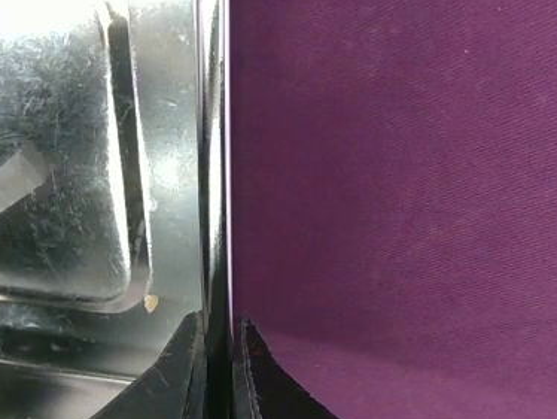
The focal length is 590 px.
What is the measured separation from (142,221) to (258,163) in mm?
33

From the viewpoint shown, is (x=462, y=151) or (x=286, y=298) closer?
(x=462, y=151)

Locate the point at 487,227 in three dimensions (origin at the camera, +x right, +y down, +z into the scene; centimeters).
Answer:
(4.4, 0.4, 12.8)

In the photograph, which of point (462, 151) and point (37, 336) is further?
point (37, 336)

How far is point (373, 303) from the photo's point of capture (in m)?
0.142

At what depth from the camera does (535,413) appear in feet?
0.468

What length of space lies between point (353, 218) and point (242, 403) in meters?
0.060

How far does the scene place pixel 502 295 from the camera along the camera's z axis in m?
0.134

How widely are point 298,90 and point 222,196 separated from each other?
0.098ft

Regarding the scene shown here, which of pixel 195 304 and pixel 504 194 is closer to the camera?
pixel 504 194

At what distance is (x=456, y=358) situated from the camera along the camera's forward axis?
14.2 cm

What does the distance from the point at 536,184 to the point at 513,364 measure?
0.146 ft

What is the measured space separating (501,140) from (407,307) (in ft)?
0.143

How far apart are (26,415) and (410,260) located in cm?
12.0

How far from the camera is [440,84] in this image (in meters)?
0.120

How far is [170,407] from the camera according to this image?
0.082 meters

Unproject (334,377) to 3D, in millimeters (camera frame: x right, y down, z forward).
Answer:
(15, 44, 154)

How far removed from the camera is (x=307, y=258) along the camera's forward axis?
5.60 inches

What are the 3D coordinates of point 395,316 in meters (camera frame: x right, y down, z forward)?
(0.028, 0.026, 0.142)

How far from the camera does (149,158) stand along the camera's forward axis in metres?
0.136

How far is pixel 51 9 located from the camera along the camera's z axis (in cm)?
12.4
